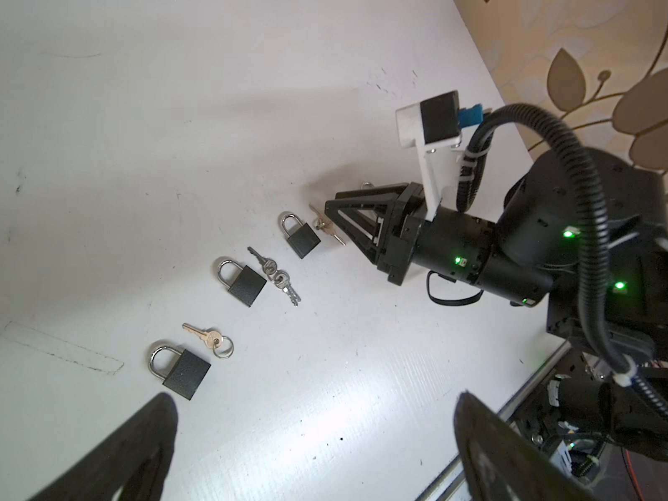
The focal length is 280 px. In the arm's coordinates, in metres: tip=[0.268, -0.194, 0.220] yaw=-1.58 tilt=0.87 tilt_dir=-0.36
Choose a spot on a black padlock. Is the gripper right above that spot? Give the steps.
Black padlock: pixel (182, 380)
Going straight down, the gripper lands at: (233, 375)
Gap right in the picture: about -0.045 m
Gap up in the picture: about -0.002 m
Picture right, in the arm's axes = (cos(yaw), sin(yaw)) = (cos(-1.58), sin(-1.58)) = (-0.009, -1.000)
Picture up, in the arm's axes = (-sin(yaw), cos(yaw)) = (1.000, -0.009)
Move = gap right * picture right + gap up * picture up = -0.045 * (-0.009, -1.000) + (-0.002) * (1.000, -0.009) = (-0.002, 0.045) m
Target = tip + move = (0.268, -0.194) + (-0.002, 0.045) = (0.266, -0.149) m
Length of the move = sqrt((-0.002)^2 + 0.045^2) = 0.045 m
Lined up (within 0.02 m)? 0.045 >= 0.02, so no
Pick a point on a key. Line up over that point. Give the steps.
Key: pixel (280, 277)
Going straight down, the gripper lands at: (233, 375)
Gap right in the picture: about 0.041 m
Gap up in the picture: about 0.094 m
Picture right, in the arm's axes = (cos(yaw), sin(yaw)) = (cos(-1.58), sin(-1.58)) = (-0.009, -1.000)
Picture up, in the arm's axes = (-sin(yaw), cos(yaw)) = (1.000, -0.009)
Move = gap right * picture right + gap up * picture up = 0.041 * (-0.009, -1.000) + 0.094 * (1.000, -0.009) = (0.094, -0.042) m
Target = tip + move = (0.268, -0.194) + (0.094, -0.042) = (0.362, -0.236) m
Length of the move = sqrt(0.094^2 + (-0.042)^2) = 0.103 m
Lined up to begin with (within 0.02 m)? 0.103 >= 0.02, so no
